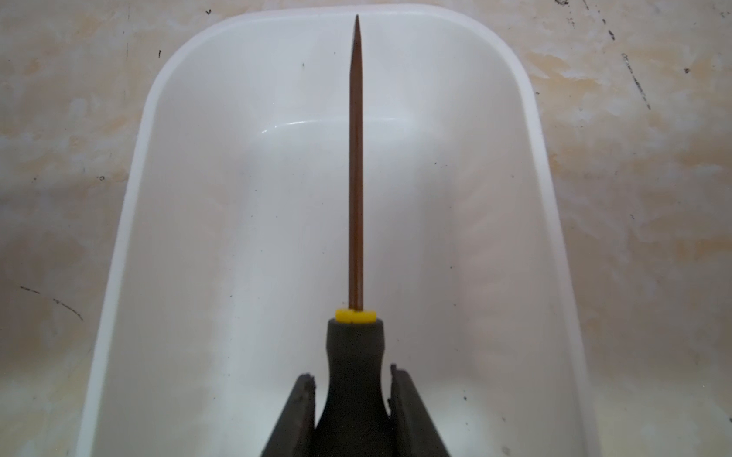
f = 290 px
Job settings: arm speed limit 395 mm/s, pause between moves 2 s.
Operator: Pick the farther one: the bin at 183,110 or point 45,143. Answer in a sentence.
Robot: For the bin at 183,110 versus point 45,143, the deeper object is point 45,143.
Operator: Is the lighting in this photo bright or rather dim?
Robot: Rather dim
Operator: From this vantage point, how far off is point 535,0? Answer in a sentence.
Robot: The depth of point 535,0 is 22.3 cm.
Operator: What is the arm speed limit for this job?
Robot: 395 mm/s
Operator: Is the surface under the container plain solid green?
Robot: No, it's mottled beige with dark marks.
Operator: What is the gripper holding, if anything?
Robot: The gripper appears to be holding a tool with a dark handle, a yellow collar and a long thin pointed shaft.
